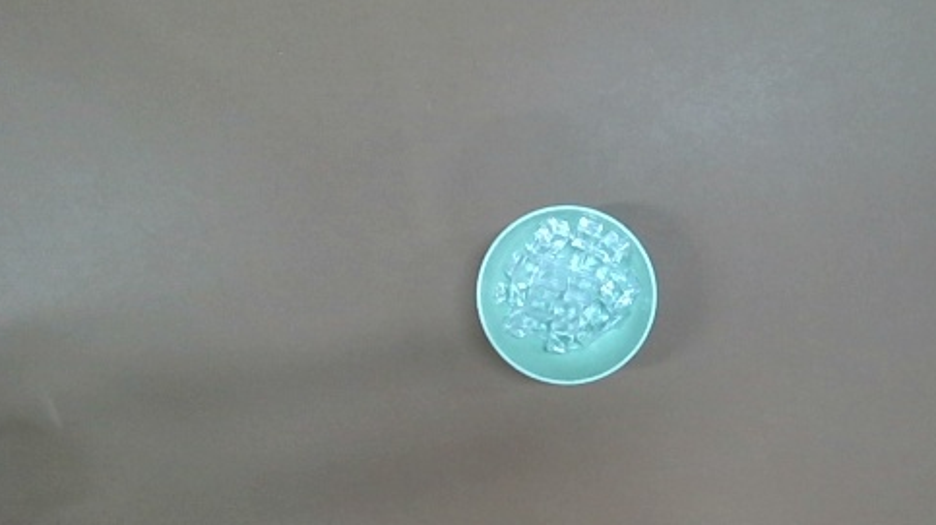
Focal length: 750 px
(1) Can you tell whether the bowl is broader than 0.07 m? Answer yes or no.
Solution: Yes
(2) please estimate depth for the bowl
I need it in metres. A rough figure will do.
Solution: 0.58 m
